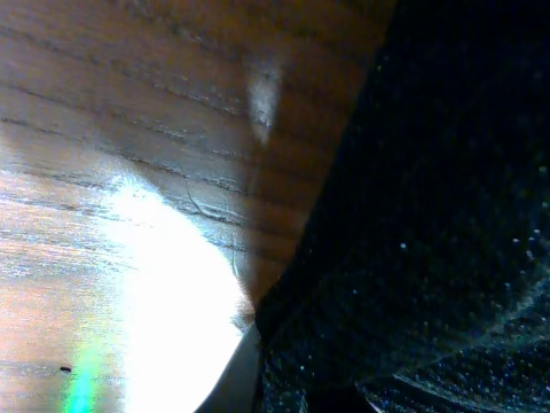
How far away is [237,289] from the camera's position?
0.294 ft

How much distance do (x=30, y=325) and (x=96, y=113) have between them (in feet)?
0.211

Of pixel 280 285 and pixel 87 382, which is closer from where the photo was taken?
pixel 280 285

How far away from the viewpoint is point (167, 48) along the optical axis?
0.156 ft

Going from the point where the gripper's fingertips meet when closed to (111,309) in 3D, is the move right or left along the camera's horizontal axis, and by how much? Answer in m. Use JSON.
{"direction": "left", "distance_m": 0.040}

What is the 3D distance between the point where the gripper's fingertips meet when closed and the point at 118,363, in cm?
5.1

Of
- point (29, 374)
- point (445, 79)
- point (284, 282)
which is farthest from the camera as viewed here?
point (29, 374)

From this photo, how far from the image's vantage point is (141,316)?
0.093 meters

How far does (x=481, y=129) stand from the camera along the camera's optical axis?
52 mm

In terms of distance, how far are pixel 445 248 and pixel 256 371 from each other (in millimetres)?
40

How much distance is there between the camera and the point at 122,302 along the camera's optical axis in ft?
0.286

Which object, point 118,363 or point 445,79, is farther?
point 118,363

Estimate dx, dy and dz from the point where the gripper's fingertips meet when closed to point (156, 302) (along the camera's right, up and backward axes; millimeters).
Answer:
(-30, 11, 6)

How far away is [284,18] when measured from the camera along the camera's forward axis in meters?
0.047

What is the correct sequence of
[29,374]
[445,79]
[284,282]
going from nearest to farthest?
[445,79]
[284,282]
[29,374]

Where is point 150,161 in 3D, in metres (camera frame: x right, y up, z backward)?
(-0.020, 0.007, -0.060)

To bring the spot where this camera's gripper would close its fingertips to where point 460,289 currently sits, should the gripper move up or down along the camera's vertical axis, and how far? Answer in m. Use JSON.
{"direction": "up", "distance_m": 0.020}

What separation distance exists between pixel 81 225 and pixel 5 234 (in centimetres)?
1.3

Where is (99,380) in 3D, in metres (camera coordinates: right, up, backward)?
(-0.055, -0.055, -0.117)

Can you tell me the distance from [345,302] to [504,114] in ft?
0.132

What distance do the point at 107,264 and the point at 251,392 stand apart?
0.039 metres

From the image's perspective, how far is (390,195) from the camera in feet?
0.198

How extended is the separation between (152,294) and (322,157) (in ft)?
0.169

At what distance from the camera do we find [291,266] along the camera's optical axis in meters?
0.083

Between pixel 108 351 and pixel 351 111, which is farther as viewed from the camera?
pixel 108 351

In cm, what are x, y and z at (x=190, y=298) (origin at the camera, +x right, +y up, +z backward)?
(-2.0, -2.2, -9.0)

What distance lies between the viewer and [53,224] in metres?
0.067
